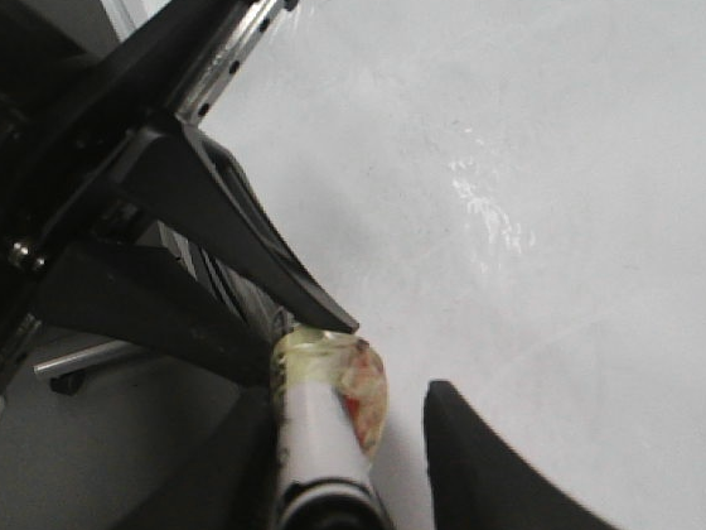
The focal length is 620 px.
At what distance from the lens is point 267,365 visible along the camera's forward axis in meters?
0.168

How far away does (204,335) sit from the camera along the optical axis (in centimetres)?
16.4

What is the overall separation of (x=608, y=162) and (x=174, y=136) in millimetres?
163

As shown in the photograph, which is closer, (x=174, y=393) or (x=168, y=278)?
(x=168, y=278)

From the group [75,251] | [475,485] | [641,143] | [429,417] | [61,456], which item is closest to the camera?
[475,485]

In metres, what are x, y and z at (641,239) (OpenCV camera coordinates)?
(0.103, -0.009, 0.222)

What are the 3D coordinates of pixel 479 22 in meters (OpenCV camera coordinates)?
(0.060, -0.115, 0.294)

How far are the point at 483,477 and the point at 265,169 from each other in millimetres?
307

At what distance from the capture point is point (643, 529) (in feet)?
0.656

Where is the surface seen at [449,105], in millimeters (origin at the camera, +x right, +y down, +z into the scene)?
(46, -76, 292)

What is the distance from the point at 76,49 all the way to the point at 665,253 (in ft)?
0.640

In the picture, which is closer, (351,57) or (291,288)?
(291,288)

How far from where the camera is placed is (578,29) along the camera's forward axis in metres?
0.259

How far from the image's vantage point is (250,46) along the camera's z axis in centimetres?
18.1

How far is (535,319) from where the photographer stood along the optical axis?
239 mm

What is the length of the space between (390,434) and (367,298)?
0.063 metres

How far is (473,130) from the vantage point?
27.9 centimetres

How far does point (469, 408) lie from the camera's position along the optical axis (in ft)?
0.331

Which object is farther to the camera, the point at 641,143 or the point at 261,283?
the point at 641,143

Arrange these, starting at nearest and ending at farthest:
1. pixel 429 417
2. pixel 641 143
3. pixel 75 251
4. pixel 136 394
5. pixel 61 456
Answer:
pixel 429 417, pixel 75 251, pixel 641 143, pixel 61 456, pixel 136 394

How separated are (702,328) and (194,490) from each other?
183mm

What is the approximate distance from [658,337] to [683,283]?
0.066 feet

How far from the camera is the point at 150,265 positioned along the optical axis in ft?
0.544
